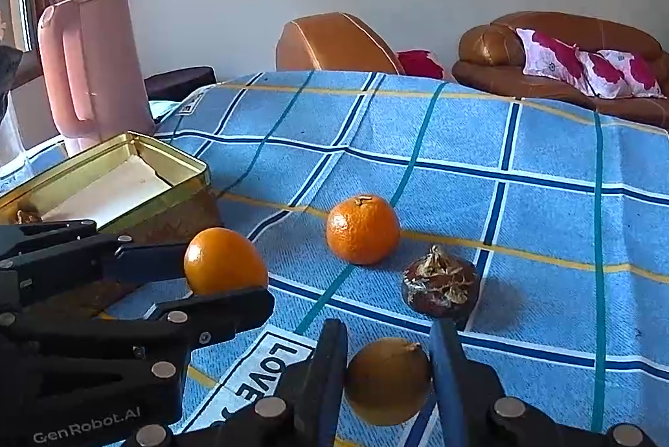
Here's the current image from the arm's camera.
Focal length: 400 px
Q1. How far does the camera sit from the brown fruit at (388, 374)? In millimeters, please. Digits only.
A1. 109

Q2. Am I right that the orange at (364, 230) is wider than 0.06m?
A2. Nope.

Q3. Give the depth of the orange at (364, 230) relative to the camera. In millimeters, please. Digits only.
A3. 237

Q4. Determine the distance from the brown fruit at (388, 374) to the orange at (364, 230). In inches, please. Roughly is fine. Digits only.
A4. 5

